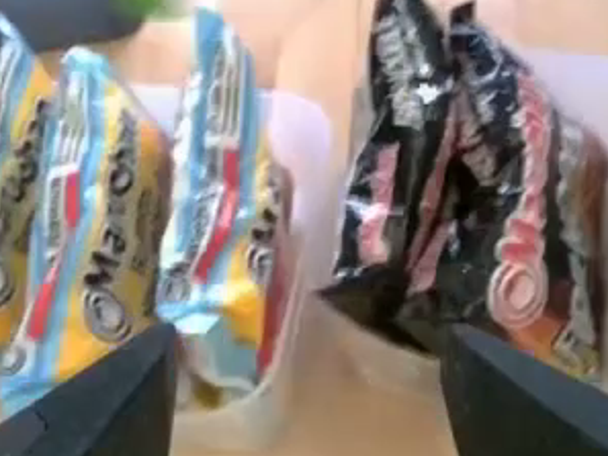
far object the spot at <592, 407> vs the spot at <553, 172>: The spot at <553, 172>
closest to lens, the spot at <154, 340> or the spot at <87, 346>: The spot at <154, 340>
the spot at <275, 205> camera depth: 9 inches
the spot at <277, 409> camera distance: 11 inches
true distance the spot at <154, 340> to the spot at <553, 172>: 7 inches
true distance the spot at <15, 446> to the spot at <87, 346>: 6 inches
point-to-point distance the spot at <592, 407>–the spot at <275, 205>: 6 inches
